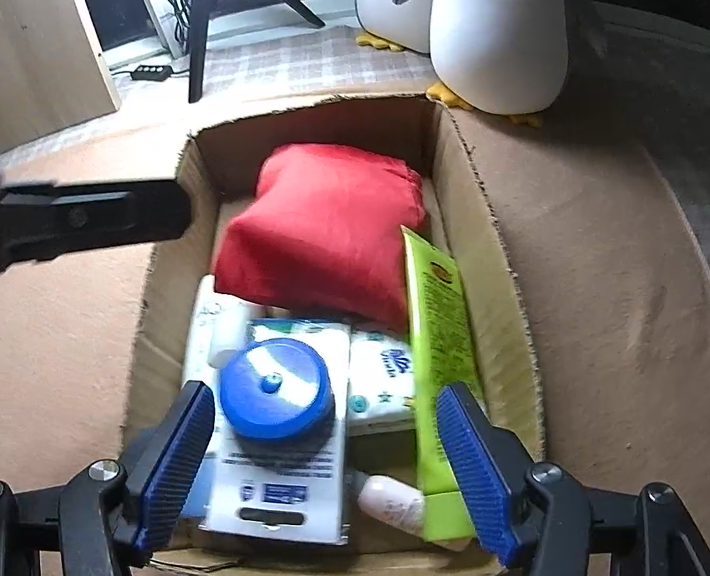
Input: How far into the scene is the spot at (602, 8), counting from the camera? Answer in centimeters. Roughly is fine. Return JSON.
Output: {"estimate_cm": 42}
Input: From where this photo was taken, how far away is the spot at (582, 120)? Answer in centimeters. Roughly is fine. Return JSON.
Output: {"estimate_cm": 31}
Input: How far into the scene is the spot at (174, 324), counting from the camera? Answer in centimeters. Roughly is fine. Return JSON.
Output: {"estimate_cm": 20}
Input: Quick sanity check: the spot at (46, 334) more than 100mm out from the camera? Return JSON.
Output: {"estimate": true}
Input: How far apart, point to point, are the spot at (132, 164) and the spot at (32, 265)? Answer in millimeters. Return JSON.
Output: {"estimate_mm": 131}
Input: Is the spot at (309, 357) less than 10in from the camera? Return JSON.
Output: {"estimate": true}
